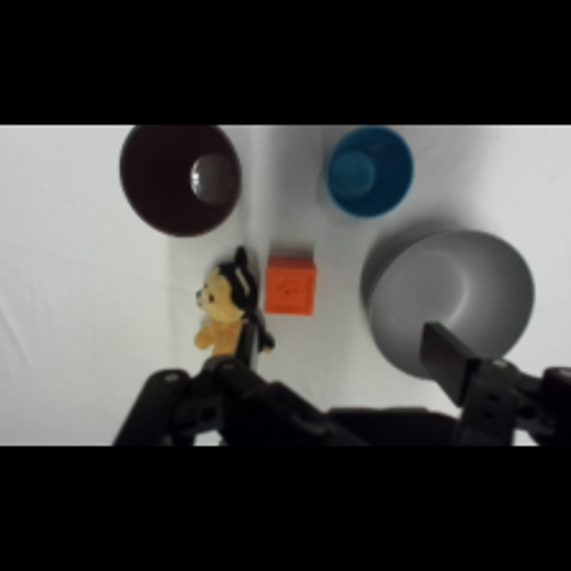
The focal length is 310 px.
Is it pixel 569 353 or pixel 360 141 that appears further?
pixel 569 353

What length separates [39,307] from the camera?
1.305 feet

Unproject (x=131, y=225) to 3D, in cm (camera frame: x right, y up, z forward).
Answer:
(-18.5, 7.2, 36.9)

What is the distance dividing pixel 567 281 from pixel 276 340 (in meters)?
0.369

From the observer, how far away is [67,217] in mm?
367

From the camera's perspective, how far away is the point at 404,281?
37.9 cm

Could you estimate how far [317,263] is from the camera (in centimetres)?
37.9

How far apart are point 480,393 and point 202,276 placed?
33.9 cm

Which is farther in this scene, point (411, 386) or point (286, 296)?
point (411, 386)

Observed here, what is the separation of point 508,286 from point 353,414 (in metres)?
0.345

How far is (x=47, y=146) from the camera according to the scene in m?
0.346

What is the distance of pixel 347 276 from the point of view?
0.383 meters

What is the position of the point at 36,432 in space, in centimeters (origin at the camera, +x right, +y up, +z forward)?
(-36.3, -21.4, 45.0)

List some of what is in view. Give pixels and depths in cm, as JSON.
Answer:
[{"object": "brown cup", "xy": [182, 179], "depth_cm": 34.2}, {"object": "grey bowl", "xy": [449, 302], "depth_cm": 38.5}, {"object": "white counter", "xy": [77, 281], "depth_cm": 38.8}]

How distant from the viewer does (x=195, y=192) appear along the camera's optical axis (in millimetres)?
356

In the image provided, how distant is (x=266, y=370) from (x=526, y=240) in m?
0.361

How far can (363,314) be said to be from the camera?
15.61 inches

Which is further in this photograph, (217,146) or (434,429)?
(217,146)
